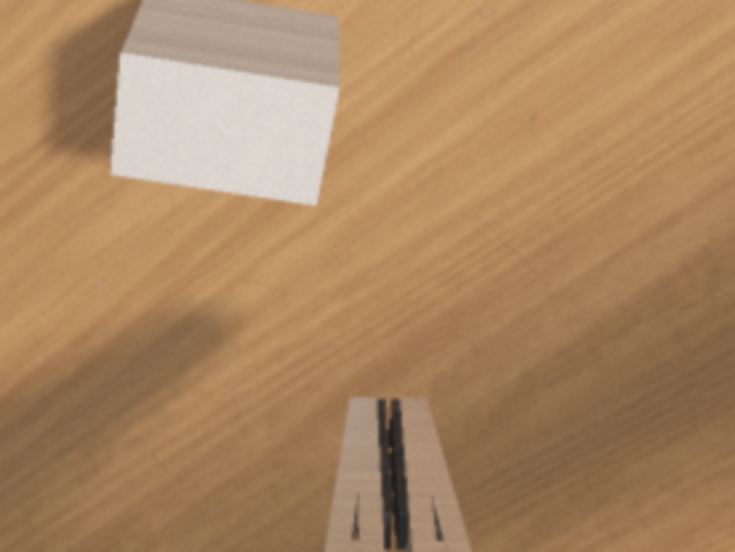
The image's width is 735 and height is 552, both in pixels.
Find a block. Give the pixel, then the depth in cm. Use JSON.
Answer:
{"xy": [227, 97], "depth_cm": 16.7}

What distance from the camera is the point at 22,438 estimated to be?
0.812 ft

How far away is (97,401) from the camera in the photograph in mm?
241

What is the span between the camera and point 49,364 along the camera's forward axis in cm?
23.5

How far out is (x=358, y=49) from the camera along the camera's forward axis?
19.4 cm

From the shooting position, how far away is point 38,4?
187mm

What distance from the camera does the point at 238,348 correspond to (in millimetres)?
234

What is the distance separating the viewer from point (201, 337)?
232 millimetres

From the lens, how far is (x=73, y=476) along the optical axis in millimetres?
255
